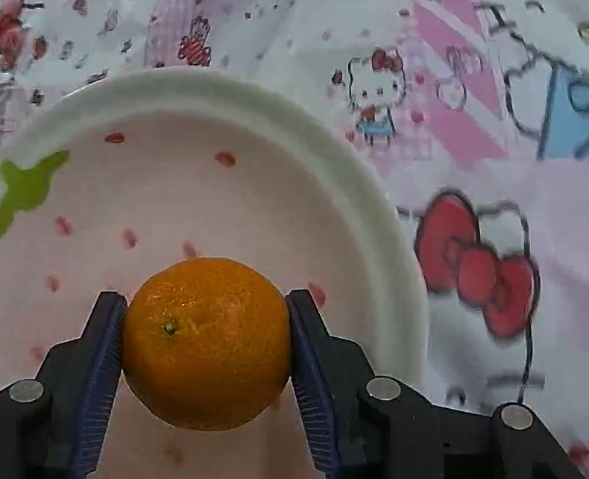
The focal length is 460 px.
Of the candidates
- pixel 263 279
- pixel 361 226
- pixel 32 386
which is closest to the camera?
pixel 32 386

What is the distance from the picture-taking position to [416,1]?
0.164m

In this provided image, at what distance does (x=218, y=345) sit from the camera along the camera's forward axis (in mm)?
98

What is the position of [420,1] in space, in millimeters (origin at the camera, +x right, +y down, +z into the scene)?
(55, -93, 163)

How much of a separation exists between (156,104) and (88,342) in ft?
0.334

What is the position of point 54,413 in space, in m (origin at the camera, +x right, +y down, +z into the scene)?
(-0.042, 0.033, 0.071)

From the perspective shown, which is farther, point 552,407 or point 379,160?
point 379,160

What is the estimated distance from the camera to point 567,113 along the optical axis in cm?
13.6

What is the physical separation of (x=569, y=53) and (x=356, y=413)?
0.148 meters

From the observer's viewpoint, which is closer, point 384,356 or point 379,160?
point 384,356

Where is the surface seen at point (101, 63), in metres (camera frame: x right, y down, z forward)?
(-0.084, -0.077, 0.179)

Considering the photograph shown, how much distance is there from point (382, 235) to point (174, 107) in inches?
3.51

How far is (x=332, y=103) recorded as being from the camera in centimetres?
16.0

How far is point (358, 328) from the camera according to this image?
13.4 centimetres

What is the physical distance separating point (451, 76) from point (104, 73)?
0.143 metres

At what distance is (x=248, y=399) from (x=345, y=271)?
0.054 metres

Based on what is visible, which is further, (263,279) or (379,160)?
(379,160)

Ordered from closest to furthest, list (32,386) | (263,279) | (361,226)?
1. (32,386)
2. (263,279)
3. (361,226)

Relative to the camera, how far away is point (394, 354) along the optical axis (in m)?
0.123

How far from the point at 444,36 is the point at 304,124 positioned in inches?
2.67

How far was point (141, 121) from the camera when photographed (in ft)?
0.542

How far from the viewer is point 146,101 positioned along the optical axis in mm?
162

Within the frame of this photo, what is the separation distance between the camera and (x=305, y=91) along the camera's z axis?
0.164 metres
